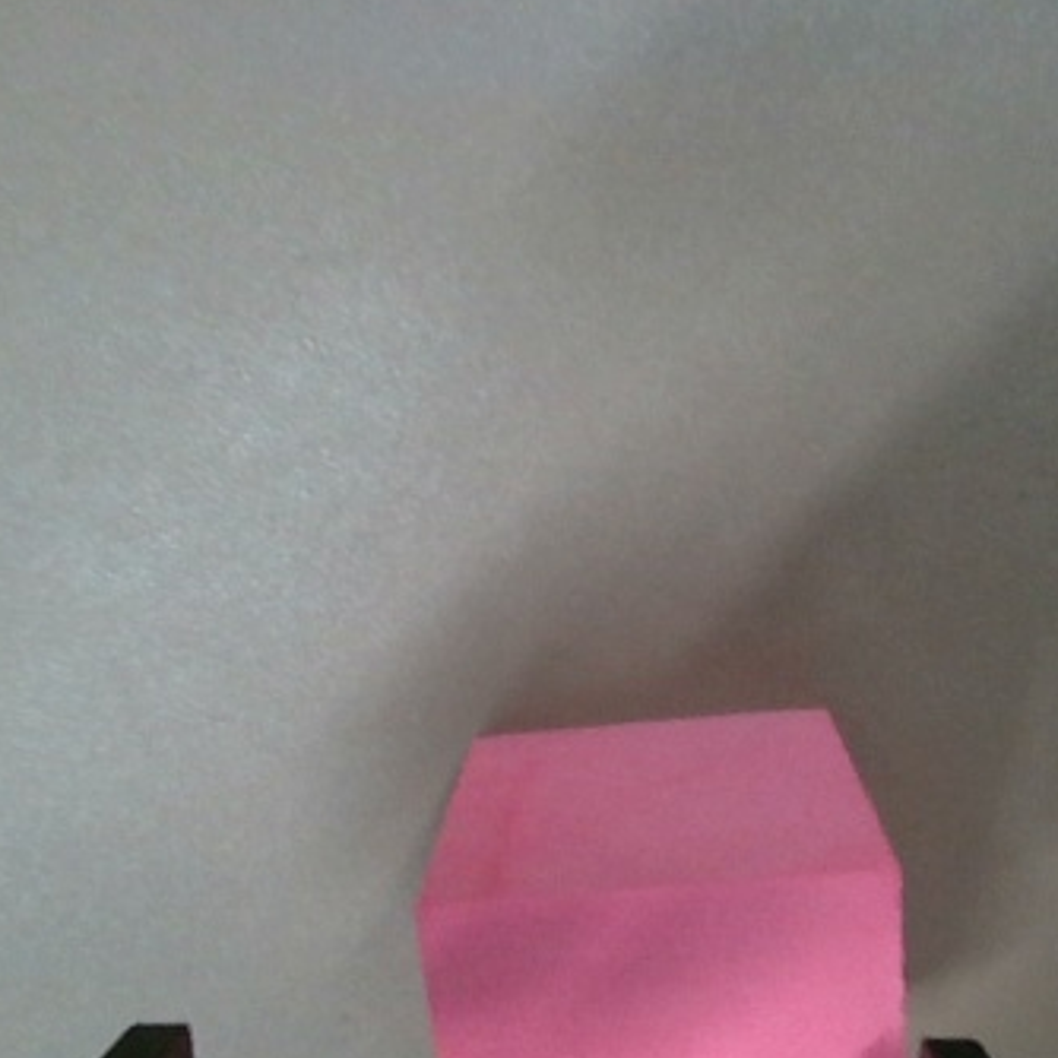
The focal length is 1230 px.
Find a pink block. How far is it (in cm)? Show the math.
Location: (663, 951)
Edges: (436, 1025), (900, 986)
Size in pixels = sqrt((900 - 436)^2 + (1025 - 986)^2) = 466 px
Actual size ≈ 5.8 cm
Depth = focal length * actual size / size in pixels = 1230 * 5.8 / 466 = 15.3 cm
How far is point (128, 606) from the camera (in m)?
0.201
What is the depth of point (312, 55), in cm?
18.0
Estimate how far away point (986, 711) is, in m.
0.205
